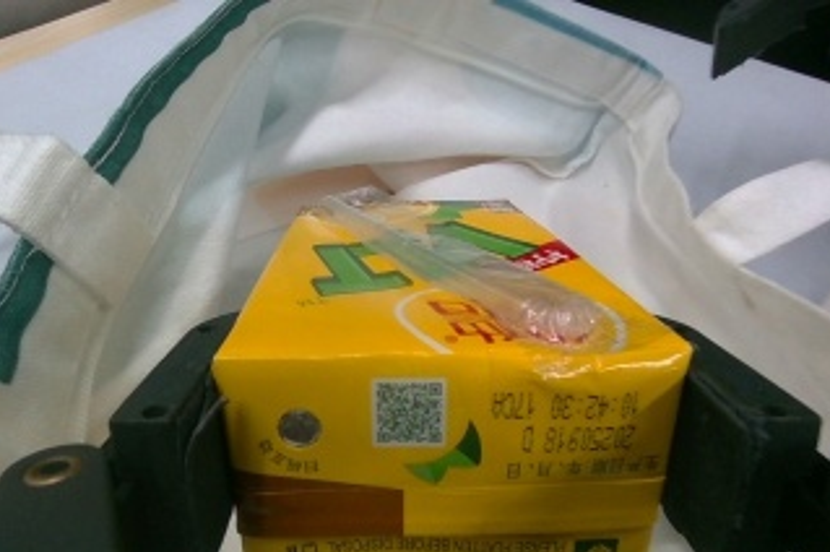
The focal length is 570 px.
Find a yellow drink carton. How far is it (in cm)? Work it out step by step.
Position in the image: (448, 449)
Endpoints: (228, 399), (680, 383)
Size in the image = sqrt((680 - 228)**2 + (399 - 383)**2) = 452 px
Physical size ~ 5.6 cm
Depth = focal length * physical size / size in the image = 570 * 5.6 / 452 = 7.1 cm
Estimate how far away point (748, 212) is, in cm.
17.3
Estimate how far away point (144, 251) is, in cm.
15.2
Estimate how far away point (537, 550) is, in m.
0.078
